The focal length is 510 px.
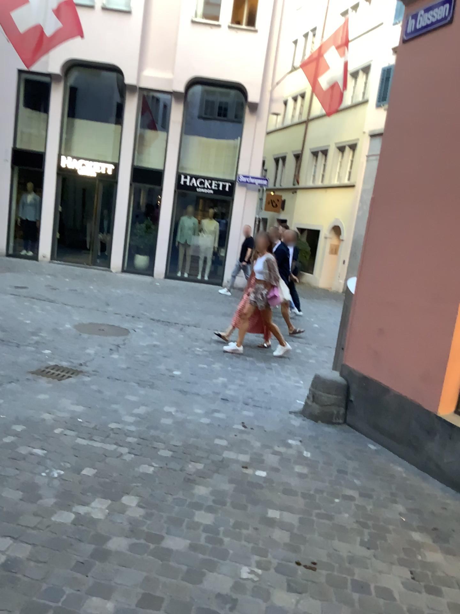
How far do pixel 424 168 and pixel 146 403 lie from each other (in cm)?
286

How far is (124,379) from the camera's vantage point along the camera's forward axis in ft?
15.8

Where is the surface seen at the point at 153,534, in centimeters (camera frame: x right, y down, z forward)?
(-34, 107, 231)

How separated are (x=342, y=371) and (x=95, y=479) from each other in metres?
2.53

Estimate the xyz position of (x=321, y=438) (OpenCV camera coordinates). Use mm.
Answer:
(721, 1086, 3988)

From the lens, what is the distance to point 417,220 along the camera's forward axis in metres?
3.82

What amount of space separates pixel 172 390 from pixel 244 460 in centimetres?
150

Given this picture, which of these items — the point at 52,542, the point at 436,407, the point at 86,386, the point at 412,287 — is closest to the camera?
the point at 52,542

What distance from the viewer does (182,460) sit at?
126 inches

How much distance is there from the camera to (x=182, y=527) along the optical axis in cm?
240

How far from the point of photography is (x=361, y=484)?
10.6 ft

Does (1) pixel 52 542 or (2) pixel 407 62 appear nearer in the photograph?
(1) pixel 52 542

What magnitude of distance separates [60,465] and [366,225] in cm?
305

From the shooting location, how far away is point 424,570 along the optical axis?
2.32 m

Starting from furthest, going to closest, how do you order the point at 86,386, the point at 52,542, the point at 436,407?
the point at 86,386 → the point at 436,407 → the point at 52,542

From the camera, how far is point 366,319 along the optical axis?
434 centimetres

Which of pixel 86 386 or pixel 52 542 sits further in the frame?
pixel 86 386

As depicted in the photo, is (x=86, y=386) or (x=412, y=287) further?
(x=86, y=386)

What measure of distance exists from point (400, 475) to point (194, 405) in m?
1.74

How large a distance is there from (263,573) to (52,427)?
6.12 ft

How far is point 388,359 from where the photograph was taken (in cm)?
403

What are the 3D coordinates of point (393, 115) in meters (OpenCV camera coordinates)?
(1.33, -1.50, 4.14)

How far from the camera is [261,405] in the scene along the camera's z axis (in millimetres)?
4633
